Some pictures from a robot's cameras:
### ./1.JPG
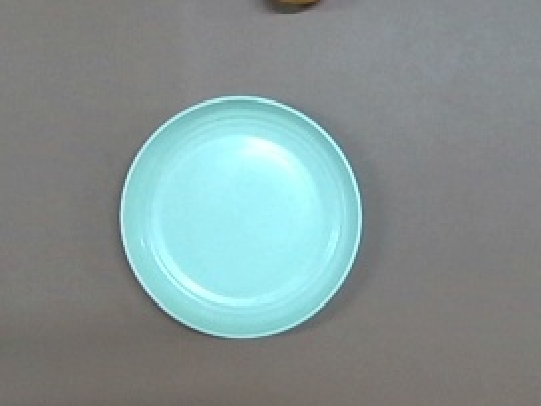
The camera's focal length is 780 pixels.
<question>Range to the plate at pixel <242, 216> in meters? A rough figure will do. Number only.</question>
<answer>0.65</answer>
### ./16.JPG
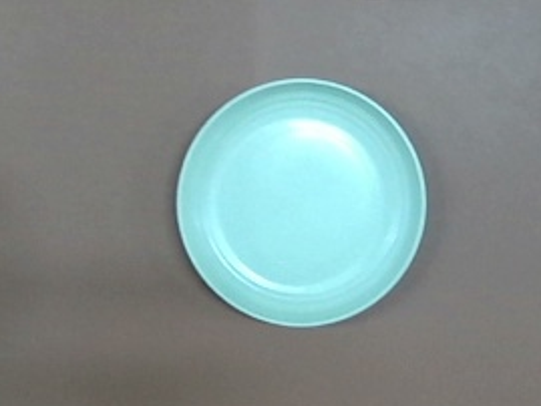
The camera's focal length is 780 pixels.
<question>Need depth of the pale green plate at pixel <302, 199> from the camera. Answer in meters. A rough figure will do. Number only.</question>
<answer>0.64</answer>
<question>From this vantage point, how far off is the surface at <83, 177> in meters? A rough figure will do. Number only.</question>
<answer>0.65</answer>
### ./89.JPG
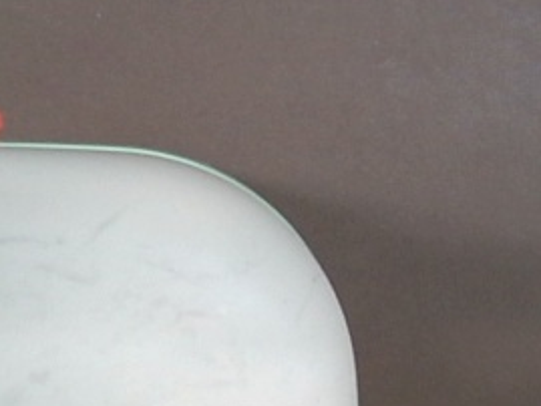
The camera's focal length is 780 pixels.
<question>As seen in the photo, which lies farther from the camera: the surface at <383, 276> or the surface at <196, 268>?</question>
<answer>surface at <383, 276></answer>
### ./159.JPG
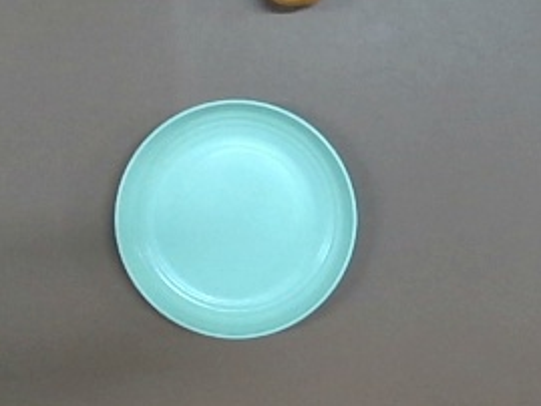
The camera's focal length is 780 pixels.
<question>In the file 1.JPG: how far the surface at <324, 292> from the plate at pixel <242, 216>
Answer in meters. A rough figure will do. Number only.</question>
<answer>0.09</answer>
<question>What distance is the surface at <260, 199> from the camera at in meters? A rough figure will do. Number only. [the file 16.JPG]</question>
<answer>0.64</answer>
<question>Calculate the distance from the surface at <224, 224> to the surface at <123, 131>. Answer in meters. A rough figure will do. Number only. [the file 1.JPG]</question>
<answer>0.11</answer>
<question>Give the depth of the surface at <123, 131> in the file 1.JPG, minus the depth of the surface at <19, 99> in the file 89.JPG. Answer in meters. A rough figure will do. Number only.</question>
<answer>0.34</answer>
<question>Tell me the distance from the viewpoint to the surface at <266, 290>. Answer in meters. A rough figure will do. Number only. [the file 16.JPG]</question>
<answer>0.64</answer>
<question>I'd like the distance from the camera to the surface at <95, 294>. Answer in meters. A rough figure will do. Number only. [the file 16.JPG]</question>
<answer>0.66</answer>
